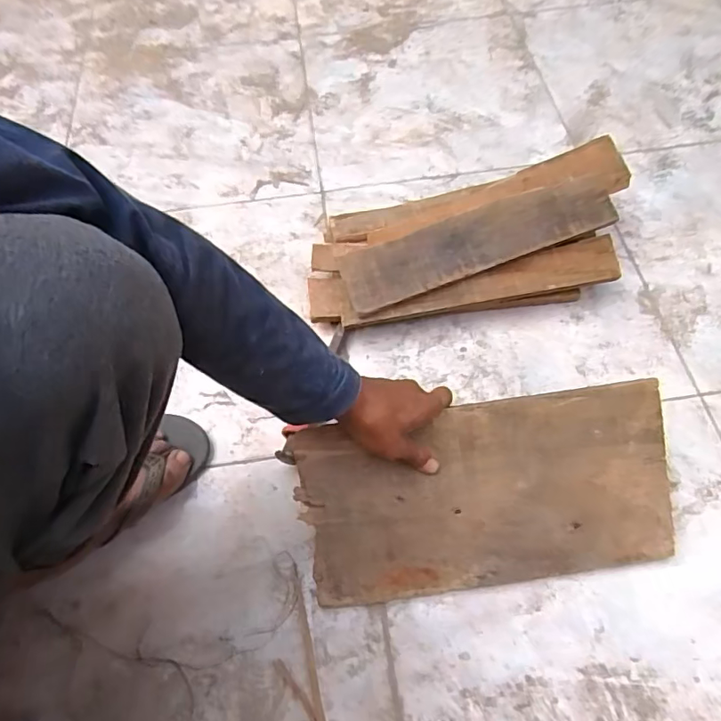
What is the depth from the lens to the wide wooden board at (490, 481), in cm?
50.3
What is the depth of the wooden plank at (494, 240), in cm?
62.2
